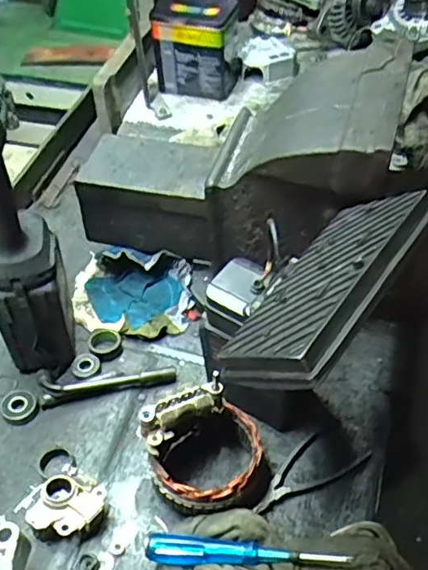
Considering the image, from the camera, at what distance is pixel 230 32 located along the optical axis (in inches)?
44.75

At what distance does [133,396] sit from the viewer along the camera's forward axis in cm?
69.9

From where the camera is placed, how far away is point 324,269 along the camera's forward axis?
487 millimetres

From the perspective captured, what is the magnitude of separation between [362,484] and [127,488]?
0.842 ft

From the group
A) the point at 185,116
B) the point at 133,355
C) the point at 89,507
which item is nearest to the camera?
the point at 89,507

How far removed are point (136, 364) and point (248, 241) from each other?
20.6 cm

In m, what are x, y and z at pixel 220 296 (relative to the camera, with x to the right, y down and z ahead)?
(0.007, 0.014, 0.568)

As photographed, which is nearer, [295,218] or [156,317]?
[295,218]

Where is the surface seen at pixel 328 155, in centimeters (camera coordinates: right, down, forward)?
(10.7, -11.5, 56.8)

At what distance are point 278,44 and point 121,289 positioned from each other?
0.624 meters

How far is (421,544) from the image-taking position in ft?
4.557

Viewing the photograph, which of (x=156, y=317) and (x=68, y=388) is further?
(x=156, y=317)

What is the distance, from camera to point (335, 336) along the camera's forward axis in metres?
0.420

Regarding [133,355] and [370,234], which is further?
[133,355]

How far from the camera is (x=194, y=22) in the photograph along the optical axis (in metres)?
1.058

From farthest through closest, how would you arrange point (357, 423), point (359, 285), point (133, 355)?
point (133, 355), point (357, 423), point (359, 285)

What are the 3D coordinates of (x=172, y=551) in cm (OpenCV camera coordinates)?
(-4.0, 25.3, 52.1)

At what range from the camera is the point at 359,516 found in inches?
22.63

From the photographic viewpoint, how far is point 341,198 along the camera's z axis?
1.971 feet

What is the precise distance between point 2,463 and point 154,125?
0.657m

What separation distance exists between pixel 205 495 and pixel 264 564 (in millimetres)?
86

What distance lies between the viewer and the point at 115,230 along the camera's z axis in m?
0.802

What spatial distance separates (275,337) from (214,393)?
0.164 meters
